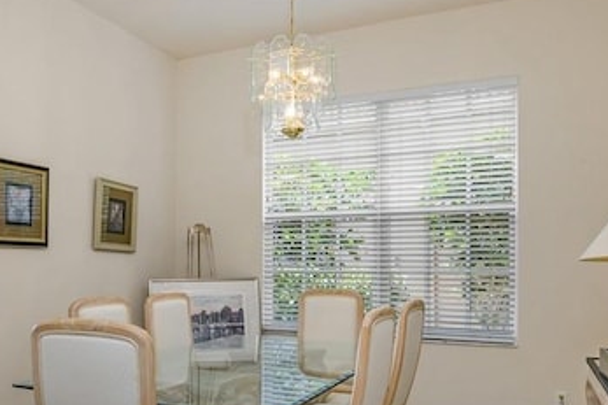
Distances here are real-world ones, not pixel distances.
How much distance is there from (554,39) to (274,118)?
7.24 feet

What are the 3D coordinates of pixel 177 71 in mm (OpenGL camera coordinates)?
(-1130, 1154, -5309)

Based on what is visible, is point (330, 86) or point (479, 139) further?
point (479, 139)

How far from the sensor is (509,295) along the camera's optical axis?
4250 millimetres

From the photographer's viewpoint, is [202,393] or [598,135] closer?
[202,393]

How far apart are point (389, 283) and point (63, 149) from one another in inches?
99.8

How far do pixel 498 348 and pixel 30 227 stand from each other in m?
3.22

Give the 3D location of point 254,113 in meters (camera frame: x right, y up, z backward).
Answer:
(-0.42, 0.73, -5.02)

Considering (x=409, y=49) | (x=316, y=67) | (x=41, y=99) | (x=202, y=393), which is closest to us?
(x=202, y=393)

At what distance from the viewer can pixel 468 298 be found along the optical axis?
4328mm

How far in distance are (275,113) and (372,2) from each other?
5.43 feet

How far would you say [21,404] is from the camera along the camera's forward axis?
11.3ft

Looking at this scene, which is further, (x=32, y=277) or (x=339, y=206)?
(x=339, y=206)

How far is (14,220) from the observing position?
3.45m

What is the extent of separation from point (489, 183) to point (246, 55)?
7.24ft

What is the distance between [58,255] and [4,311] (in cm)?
57

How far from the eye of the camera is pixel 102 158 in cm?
430

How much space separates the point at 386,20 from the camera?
4657 mm

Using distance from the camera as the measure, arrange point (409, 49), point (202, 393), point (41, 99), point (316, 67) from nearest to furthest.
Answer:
1. point (202, 393)
2. point (316, 67)
3. point (41, 99)
4. point (409, 49)

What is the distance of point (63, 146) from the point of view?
3.92m

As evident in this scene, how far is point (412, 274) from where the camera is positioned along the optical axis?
4479 millimetres

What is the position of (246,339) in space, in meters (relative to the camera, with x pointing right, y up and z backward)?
(-0.42, -0.98, -4.17)

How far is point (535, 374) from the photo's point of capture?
161 inches
